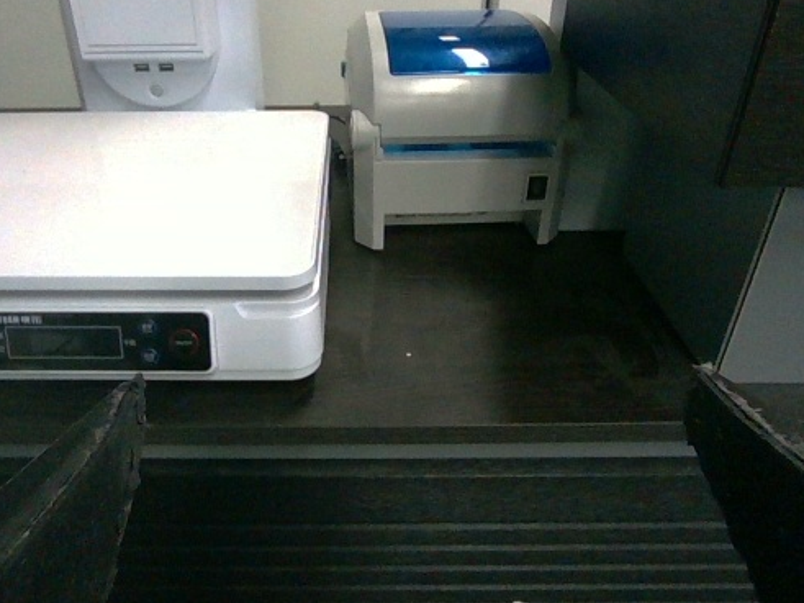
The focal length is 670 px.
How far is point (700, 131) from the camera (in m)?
0.30
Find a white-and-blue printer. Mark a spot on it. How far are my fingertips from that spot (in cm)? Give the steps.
Where the fingertips would meet: at (404, 402), depth ≈ 10.1 cm
White-and-blue printer: at (459, 95), depth ≈ 49.6 cm
Ahead = object depth - fingertip depth = 49.6 - 10.1 = 39.5 cm
Right of the fingertips ≈ 7.7 cm
Down from the fingertips ≈ -14.0 cm
Total distance = √(ahead² + right² + down²) = √(39.5² + 7.7² + (-14.0)²) = 42.6 cm
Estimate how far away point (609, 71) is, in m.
0.42
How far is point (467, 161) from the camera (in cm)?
51.9
